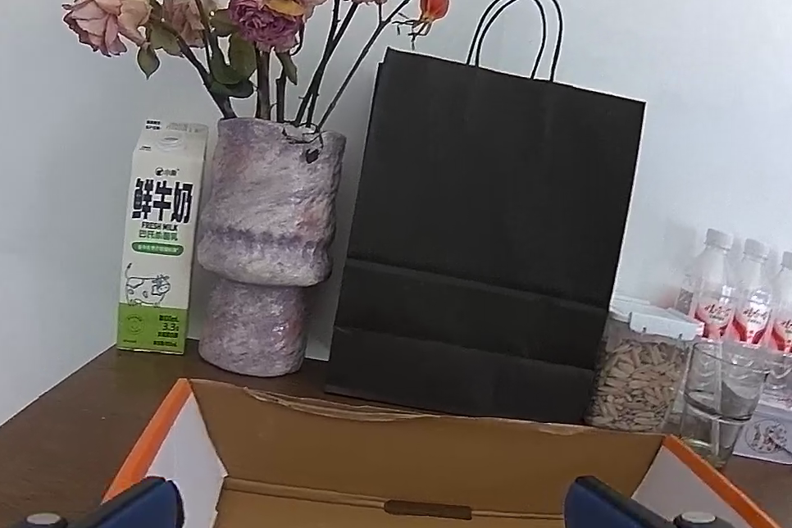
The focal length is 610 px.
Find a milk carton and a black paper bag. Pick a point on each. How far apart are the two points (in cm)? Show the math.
Milk carton: pixel (164, 172), depth ≈ 55.8 cm
Black paper bag: pixel (497, 183), depth ≈ 54.3 cm
Gap across the image ≈ 31.6 cm
Depth gap = 55.8 - 54.3 = 1.5 cm
Distance = sqrt(gap across the image^2 + depth gap^2) = sqrt(31.6^2 + 1.5^2) = 31.6 cm
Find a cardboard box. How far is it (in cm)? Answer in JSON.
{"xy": [342, 527], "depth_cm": 35.8}
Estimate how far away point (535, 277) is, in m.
0.554
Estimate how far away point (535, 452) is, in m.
0.388
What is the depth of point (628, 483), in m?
0.401
